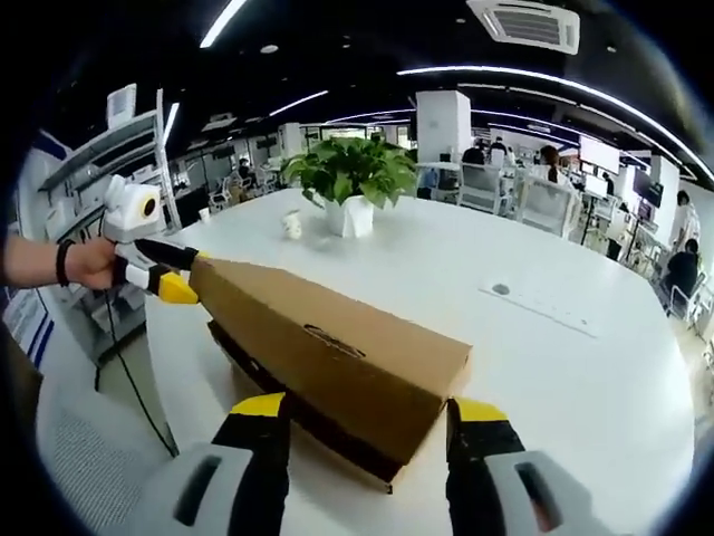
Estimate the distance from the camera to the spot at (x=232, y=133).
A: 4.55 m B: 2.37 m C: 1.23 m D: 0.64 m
A

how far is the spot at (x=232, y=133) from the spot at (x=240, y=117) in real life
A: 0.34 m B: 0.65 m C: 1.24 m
B

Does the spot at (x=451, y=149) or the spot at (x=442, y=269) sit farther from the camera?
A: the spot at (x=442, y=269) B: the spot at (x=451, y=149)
B

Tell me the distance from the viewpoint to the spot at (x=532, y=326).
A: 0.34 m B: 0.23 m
A

